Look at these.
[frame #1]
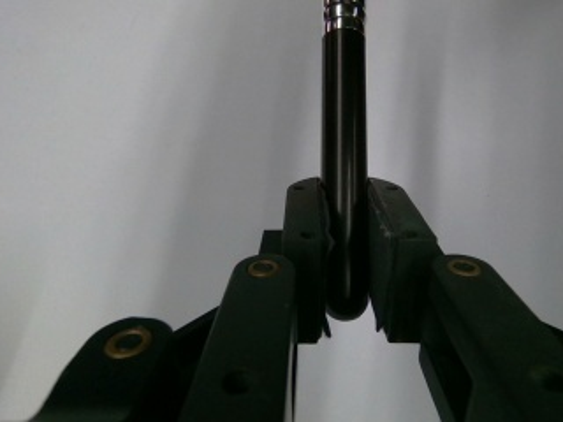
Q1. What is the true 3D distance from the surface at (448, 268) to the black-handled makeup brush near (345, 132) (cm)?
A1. About 4.5 cm.

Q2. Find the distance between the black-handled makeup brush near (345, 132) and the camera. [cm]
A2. About 9.9 cm.

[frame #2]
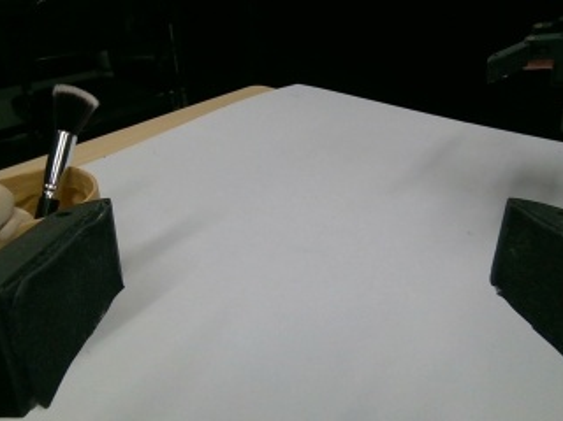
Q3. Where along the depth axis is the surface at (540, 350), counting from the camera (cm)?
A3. About 23.7 cm.

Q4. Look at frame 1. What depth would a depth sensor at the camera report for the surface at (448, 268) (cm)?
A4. About 7.1 cm.

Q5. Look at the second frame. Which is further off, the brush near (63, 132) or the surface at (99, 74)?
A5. The surface at (99, 74).

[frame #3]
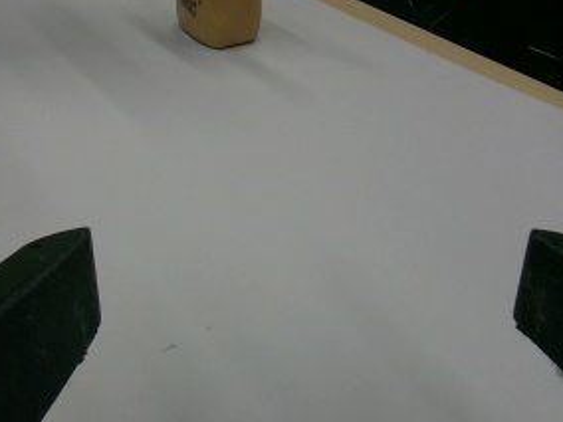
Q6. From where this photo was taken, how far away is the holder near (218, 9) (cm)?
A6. About 36.5 cm.

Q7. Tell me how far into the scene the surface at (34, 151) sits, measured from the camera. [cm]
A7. About 26.3 cm.

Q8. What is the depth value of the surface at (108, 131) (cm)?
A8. About 28.6 cm.

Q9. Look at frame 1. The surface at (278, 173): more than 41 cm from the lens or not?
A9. No.

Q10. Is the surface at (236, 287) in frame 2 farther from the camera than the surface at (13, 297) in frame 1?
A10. Yes.

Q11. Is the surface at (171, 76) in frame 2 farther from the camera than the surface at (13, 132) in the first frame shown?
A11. Yes.

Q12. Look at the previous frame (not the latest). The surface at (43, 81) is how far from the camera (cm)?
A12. About 143.3 cm.

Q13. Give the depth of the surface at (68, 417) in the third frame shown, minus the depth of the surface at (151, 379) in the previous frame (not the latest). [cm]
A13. -5.2 cm.

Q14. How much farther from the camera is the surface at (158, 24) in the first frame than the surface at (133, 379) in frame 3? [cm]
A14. 5.1 cm.

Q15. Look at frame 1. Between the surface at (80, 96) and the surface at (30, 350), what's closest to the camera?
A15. The surface at (30, 350).

